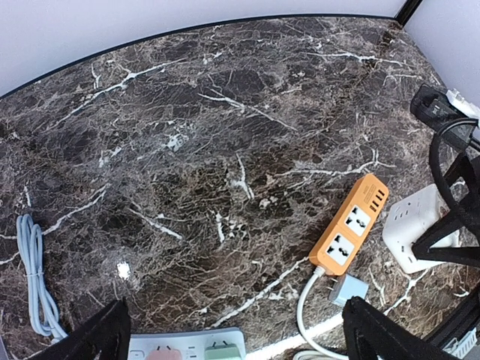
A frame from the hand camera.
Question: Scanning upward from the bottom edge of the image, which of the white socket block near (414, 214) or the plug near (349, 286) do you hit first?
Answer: the plug

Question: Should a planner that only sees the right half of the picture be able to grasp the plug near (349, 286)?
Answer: yes

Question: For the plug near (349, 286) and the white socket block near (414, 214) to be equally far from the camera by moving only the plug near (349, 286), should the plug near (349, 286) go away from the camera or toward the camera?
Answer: toward the camera

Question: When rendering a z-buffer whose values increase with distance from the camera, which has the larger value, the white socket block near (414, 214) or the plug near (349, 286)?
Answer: the plug

